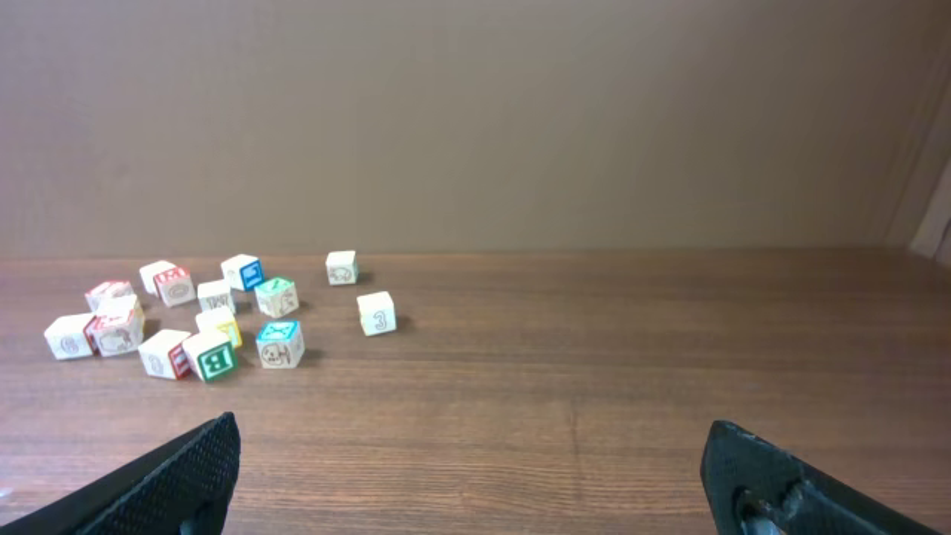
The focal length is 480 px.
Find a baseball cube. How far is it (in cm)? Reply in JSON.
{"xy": [278, 336], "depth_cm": 41.2}
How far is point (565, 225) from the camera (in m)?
0.627
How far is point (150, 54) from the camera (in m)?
0.544
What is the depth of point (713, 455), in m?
0.091
